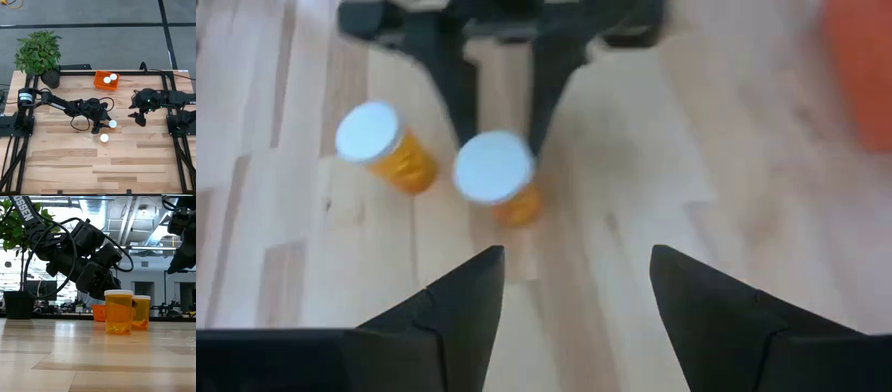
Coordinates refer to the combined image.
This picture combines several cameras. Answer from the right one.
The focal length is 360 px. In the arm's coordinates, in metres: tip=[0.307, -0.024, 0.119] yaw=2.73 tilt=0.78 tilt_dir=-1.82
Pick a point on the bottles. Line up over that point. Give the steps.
Bottles: pixel (496, 170)
Going straight down, the gripper lands at: (593, 306)
Gap right in the image ≈ -0.050 m
Gap up in the image ≈ 0.069 m
Image right, in the arm's axes = (cos(yaw), sin(yaw)) = (cos(2.73), sin(2.73)) = (-0.916, 0.400)
Image up, in the arm's axes = (-sin(yaw), cos(yaw)) = (-0.400, -0.916)
Move = gap right · image right + gap up · image up = -0.050 · (-0.916, 0.400) + 0.069 · (-0.400, -0.916) = (0.018, -0.083) m
Goal = tip + move = (0.307, -0.024) + (0.018, -0.083) = (0.325, -0.107) m
Length of the move = √(0.018² + (-0.083)²) = 0.085 m
Lined up before the move (within 0.02 m)? 0.085 ≥ 0.02, so no
